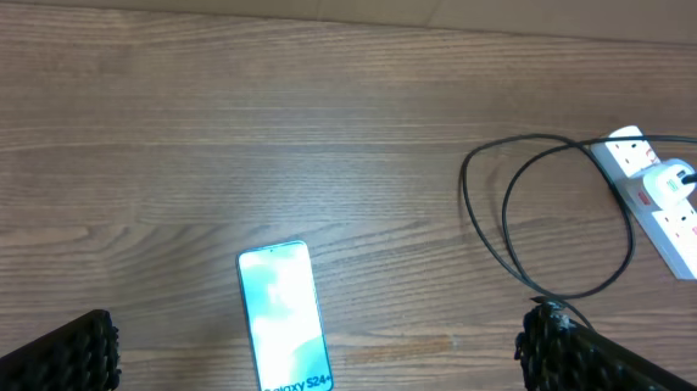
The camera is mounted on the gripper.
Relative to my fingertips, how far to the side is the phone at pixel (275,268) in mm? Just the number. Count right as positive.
-34
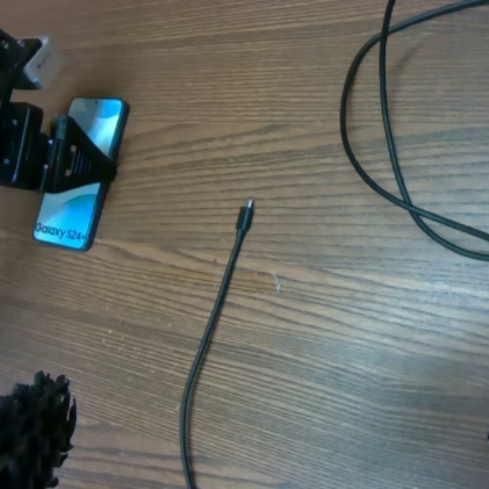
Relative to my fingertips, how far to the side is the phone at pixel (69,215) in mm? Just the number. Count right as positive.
-225
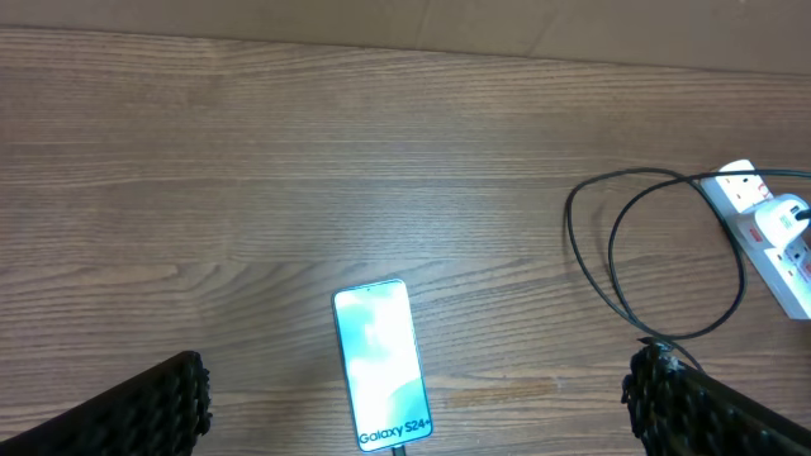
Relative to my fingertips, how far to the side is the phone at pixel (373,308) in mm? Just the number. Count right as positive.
-34
